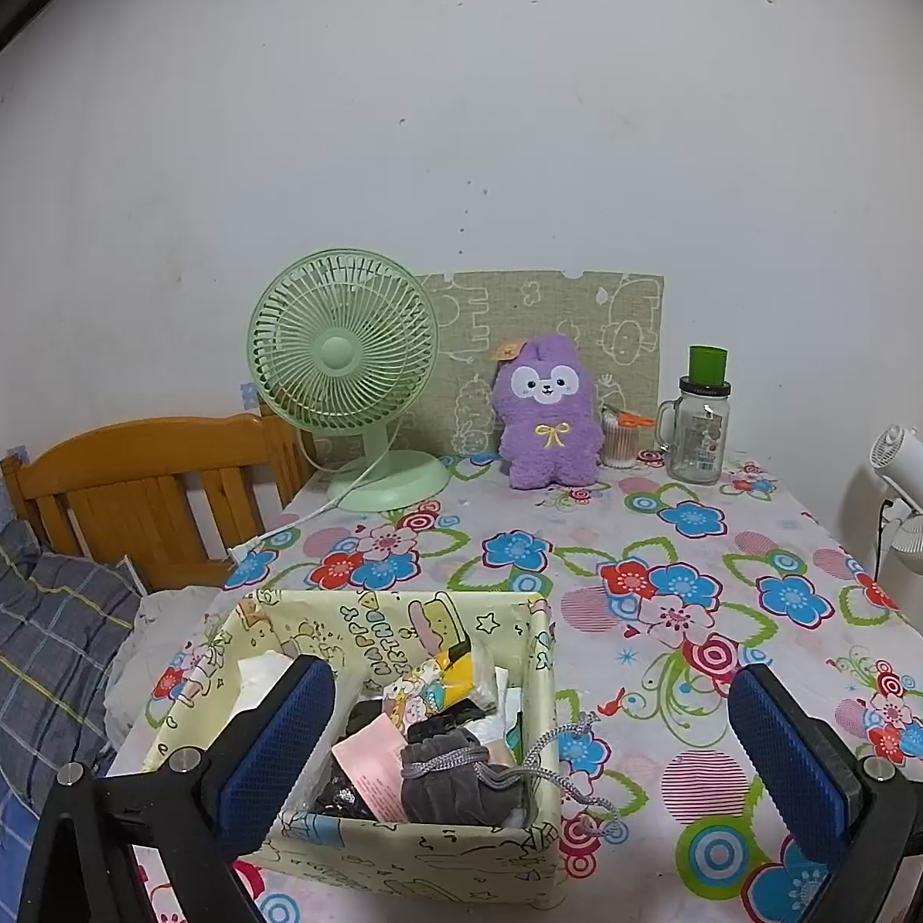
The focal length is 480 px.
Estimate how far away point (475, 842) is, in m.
0.145
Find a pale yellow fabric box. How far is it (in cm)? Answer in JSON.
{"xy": [383, 634], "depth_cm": 28.4}
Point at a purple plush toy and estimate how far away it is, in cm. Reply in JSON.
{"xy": [543, 393], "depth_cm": 61.5}
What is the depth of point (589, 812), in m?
0.245
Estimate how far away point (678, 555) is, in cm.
48.4
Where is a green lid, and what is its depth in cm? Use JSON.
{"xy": [706, 369], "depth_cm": 57.3}
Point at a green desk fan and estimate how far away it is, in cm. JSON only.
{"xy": [345, 327], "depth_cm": 43.9}
